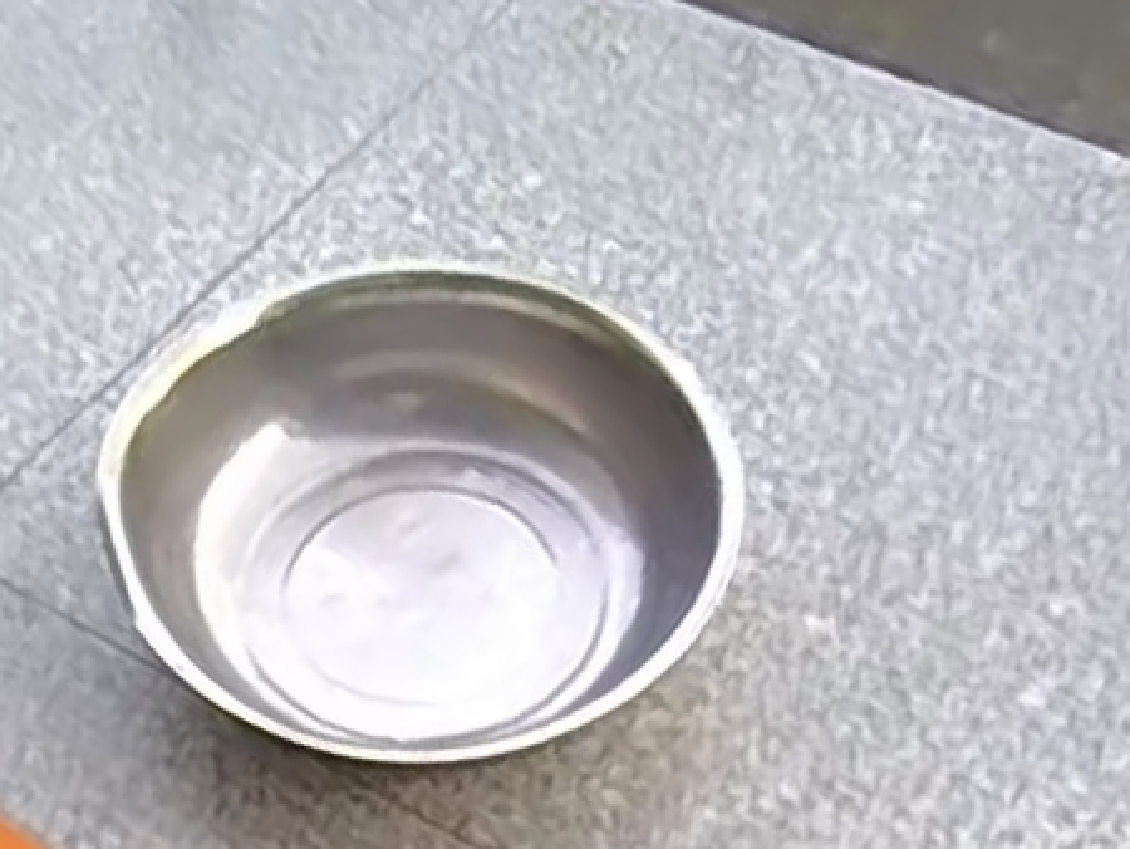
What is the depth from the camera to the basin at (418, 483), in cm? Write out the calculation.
Edges: (97, 502), (743, 502)
Real span across the line of sight ≈ 40.3 cm
Apparent span = 743 − 97 = 646 px
Focal length ≈ 1750 px
Depth = focal length × real span / apparent span = 1750 × 40.3 / 646 = 109.2 cm
